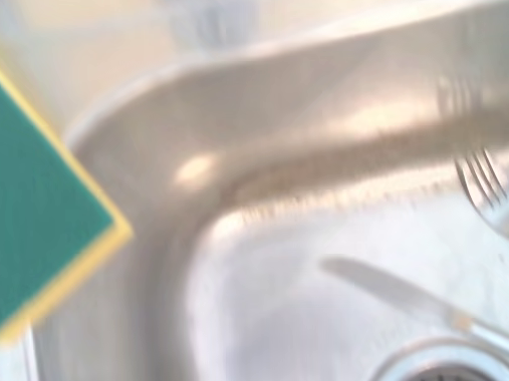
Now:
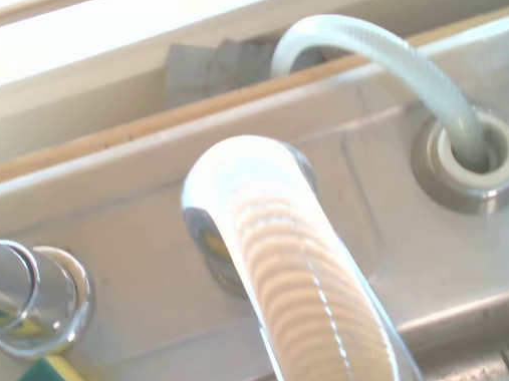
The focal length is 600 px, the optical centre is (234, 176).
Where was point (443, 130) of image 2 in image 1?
out of view
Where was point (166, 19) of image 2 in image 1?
out of view
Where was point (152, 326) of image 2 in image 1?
[67, 9]
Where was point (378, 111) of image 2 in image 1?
out of view
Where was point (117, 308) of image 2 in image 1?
out of view
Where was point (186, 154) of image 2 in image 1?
out of view
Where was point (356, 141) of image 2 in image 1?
out of view
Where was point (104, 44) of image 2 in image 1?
out of view
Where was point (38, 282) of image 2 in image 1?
out of view
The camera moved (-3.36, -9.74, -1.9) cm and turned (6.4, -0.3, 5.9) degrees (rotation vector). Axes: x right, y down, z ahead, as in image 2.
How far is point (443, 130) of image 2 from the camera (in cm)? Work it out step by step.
In image 1: out of view, so can't triangulate
Estimated depth: about 26.4 cm
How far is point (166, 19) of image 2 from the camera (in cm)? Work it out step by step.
In image 1: out of view, so can't triangulate
Estimated depth: about 40.7 cm
